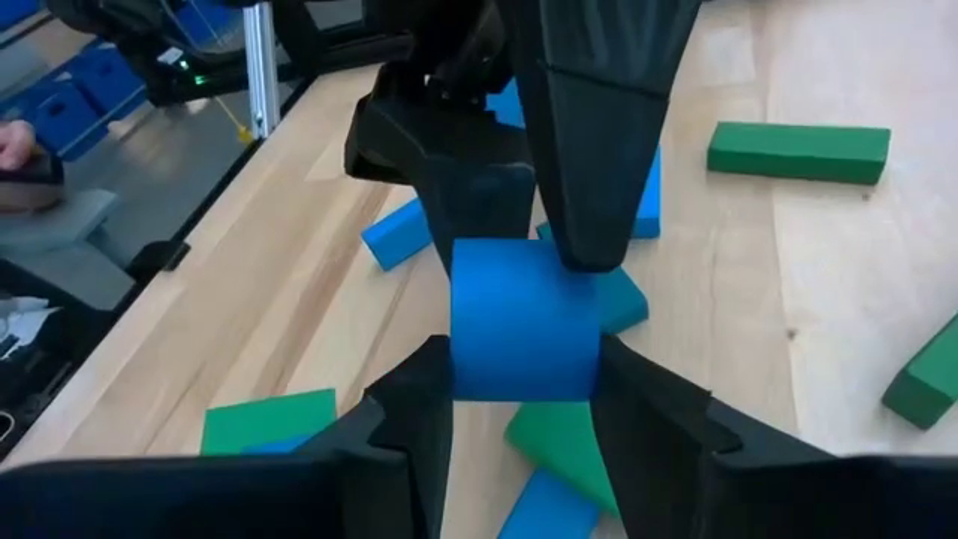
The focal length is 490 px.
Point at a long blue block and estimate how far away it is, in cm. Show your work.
Position in the image: (397, 237)
Endpoints: (388, 216), (412, 254)
Size in pixels = sqrt((412 - 388)**2 + (254 - 216)**2) = 45 px
Physical size ~ 2.7 cm
Depth = focal length * physical size / size in pixels = 490 * 2.7 / 45 = 29.4 cm
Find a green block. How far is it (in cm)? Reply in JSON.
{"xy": [833, 154], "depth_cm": 22.7}
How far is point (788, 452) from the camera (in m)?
0.059
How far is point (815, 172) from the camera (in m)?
0.235
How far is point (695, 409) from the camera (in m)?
0.071
